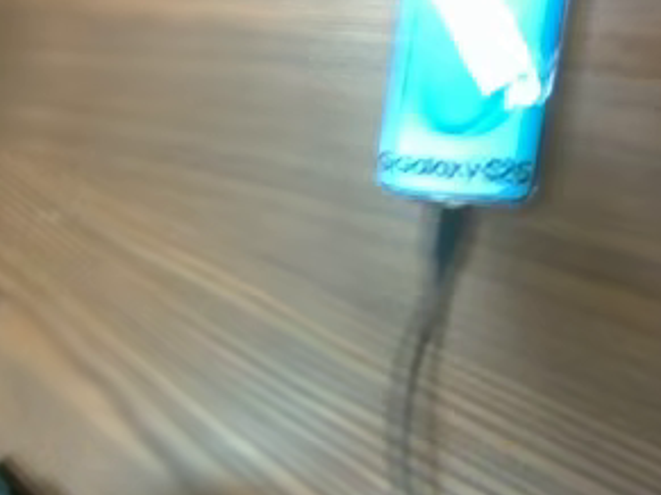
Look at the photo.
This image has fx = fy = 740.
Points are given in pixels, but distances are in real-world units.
- the spot at (x=146, y=235) / the spot at (x=294, y=28) distance: 157 mm
- depth order the spot at (x=291, y=76) vs the spot at (x=1, y=348) - farther: the spot at (x=1, y=348)
- the spot at (x=385, y=443) observed depth: 336 mm
- sensor-to-spot at (x=294, y=28) distance: 386 mm
